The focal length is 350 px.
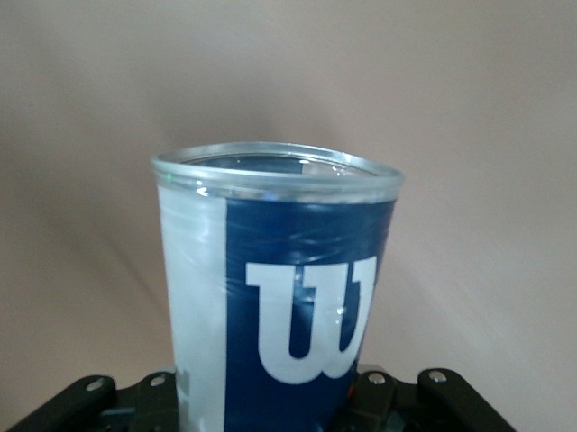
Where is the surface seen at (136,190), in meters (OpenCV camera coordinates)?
(-0.132, -0.023, 0.298)

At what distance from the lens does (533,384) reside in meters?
0.259

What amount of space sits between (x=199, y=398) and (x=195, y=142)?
22.6 centimetres

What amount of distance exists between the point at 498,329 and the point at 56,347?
0.380 m

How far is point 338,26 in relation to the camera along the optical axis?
263 millimetres

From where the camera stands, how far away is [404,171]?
26.3cm

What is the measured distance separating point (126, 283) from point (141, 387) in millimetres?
222

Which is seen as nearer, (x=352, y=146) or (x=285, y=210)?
(x=285, y=210)

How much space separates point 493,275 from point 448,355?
71mm

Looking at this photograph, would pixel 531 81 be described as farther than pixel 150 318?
No

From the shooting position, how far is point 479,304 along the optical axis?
0.261 metres

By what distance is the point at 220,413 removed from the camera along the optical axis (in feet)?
0.312

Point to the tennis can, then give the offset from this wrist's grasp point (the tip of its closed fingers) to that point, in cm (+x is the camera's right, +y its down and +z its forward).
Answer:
(280,288), offset (0.8, -4.1, -7.4)

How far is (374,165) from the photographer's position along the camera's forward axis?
26.0cm

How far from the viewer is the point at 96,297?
31.1cm

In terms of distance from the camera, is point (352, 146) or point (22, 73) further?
point (22, 73)

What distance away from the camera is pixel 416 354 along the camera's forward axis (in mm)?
271

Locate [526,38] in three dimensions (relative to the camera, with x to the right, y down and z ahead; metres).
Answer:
(0.167, -0.127, 0.245)
